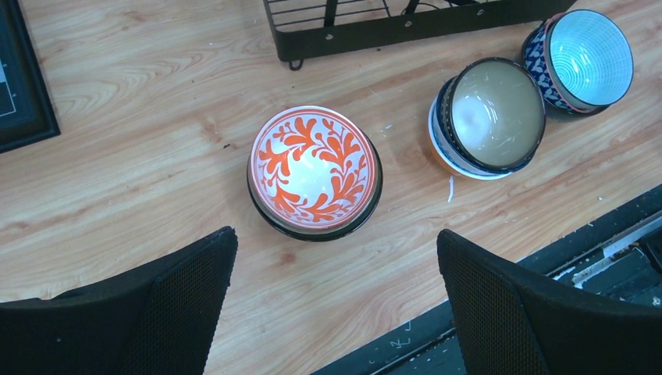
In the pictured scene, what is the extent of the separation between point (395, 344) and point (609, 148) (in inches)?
15.26

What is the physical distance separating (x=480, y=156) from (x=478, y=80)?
7.9 centimetres

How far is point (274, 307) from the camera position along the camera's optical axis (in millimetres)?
350

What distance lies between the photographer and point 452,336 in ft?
1.20

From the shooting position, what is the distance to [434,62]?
44.8 cm

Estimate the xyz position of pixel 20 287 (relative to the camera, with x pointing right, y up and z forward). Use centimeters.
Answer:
(-30.9, -9.4, 32.6)

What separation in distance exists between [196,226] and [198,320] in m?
0.27

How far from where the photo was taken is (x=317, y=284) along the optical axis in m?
0.36

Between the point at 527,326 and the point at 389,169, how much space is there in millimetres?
331

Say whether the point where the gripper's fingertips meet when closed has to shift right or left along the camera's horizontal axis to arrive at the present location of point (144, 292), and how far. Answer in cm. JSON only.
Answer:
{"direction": "left", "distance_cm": 4.5}

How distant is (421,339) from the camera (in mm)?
364

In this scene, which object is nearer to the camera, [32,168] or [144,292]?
[144,292]

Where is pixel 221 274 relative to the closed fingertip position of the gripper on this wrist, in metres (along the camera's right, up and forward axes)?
(-0.044, -0.014, -0.019)

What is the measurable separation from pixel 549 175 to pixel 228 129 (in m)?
0.40

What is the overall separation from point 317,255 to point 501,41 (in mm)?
392

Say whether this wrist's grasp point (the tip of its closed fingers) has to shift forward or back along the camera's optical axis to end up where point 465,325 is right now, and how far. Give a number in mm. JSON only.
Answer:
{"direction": "back", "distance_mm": 34}

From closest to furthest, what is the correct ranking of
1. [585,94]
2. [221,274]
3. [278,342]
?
[221,274]
[278,342]
[585,94]

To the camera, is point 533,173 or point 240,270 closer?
point 240,270

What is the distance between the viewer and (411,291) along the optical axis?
0.37 meters

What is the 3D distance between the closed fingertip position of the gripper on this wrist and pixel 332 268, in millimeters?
227

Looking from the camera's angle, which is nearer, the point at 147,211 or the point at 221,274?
the point at 221,274

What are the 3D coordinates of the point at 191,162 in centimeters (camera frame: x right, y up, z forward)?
(-16.3, 3.2, 37.6)

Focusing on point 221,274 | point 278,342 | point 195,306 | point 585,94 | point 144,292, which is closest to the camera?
point 144,292

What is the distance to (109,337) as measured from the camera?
0.07 m

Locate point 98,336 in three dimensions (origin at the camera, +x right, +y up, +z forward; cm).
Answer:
(-4.6, -2.8, 6.4)

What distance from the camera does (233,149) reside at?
0.39 m

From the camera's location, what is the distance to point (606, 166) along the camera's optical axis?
44.2cm
